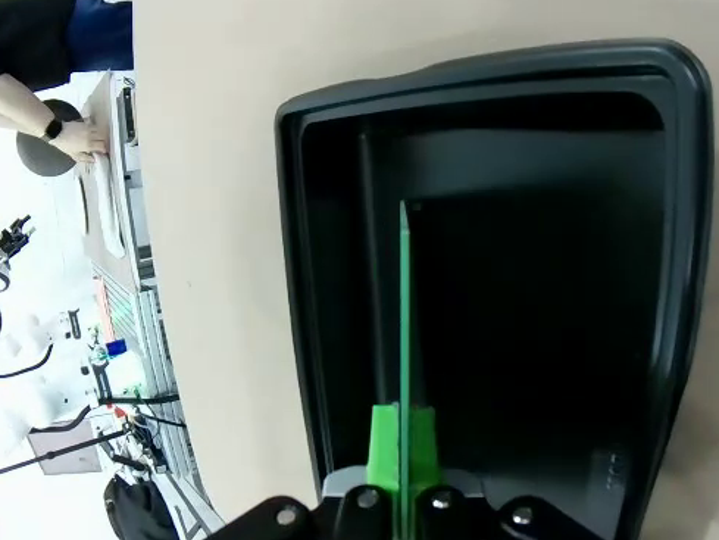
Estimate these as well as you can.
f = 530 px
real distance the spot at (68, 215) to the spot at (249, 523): 2.92 m
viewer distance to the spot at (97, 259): 1.83 m
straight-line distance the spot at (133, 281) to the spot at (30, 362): 1.19 m
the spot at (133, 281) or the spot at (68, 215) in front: the spot at (133, 281)
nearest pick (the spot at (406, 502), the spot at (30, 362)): the spot at (406, 502)
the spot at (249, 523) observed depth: 0.10 m
